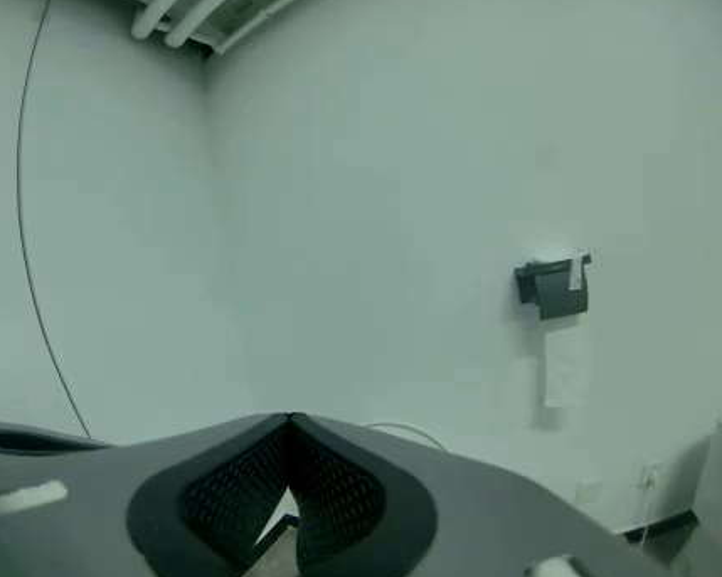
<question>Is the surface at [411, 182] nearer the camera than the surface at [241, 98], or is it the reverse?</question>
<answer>Should be the surface at [411, 182].</answer>
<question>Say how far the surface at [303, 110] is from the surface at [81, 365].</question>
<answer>It comes to 119.0 cm.</answer>
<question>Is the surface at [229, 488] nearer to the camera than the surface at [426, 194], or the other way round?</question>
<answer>The surface at [229, 488] is closer to the camera.</answer>
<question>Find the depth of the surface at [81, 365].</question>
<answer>Looks like 42.5 cm.</answer>
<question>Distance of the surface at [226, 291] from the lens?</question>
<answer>I'd estimate 100.8 cm.</answer>
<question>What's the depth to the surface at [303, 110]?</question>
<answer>88.4 cm from the camera.</answer>
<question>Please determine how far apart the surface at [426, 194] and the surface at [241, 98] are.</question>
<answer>101.6 cm or so.</answer>
